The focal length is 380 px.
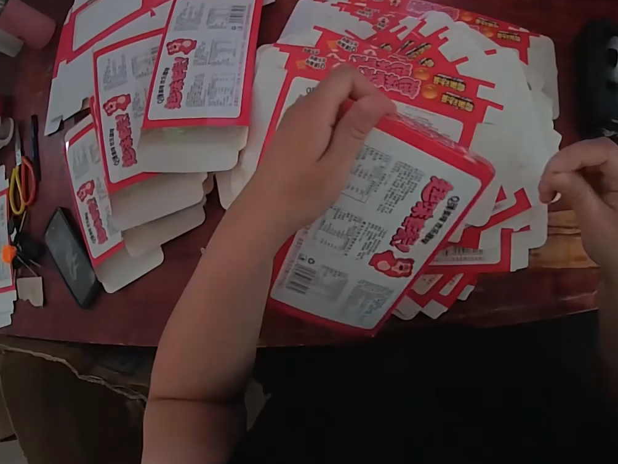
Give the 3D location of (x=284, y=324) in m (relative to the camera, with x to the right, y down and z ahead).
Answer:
(-0.031, 0.110, 0.445)

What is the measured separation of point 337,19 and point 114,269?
0.448 metres

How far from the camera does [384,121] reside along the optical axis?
237 millimetres

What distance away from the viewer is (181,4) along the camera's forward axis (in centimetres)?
40.7

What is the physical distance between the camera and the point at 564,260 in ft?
1.186

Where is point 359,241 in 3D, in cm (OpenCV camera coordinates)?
(4.0, 0.8, 29.6)

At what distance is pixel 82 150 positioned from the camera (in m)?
0.496

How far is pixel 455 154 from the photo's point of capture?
244mm

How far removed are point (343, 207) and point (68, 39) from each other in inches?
26.32

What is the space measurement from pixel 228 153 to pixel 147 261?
19.7 cm

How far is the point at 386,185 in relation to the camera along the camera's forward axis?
26.4 centimetres

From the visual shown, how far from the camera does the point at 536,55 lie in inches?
14.47

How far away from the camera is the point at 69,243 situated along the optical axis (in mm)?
532

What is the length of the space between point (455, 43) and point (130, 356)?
61.6 cm

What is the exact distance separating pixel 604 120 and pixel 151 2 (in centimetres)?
67.4

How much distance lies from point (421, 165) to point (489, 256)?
16.4cm

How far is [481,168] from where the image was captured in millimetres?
249

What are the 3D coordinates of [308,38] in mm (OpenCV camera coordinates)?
(-8, -213, 381)
